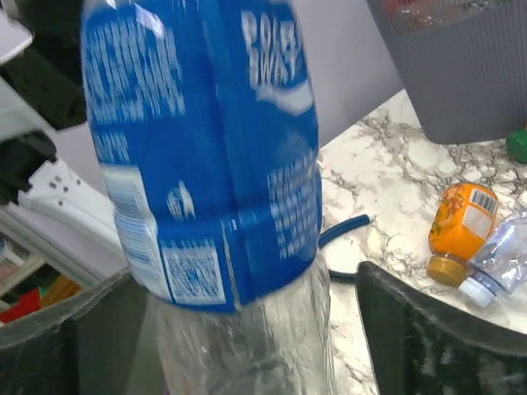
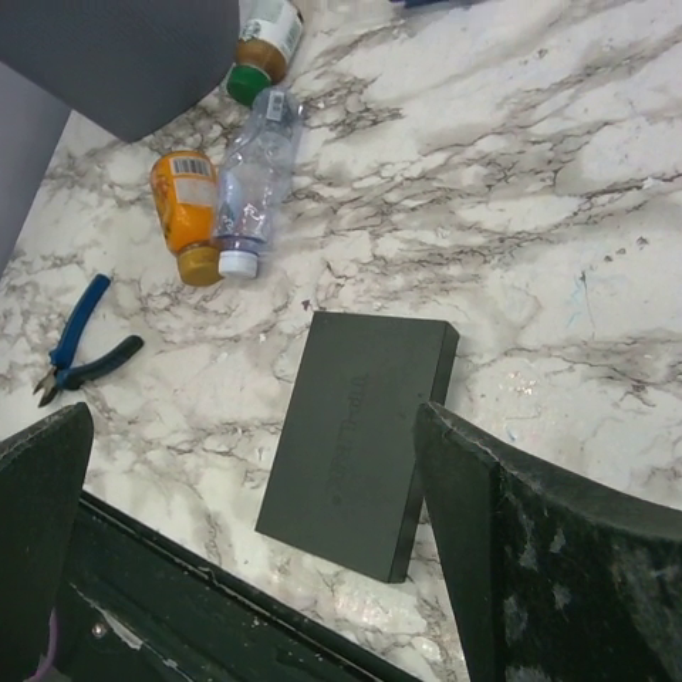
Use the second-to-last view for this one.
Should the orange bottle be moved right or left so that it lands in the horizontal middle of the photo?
Left.
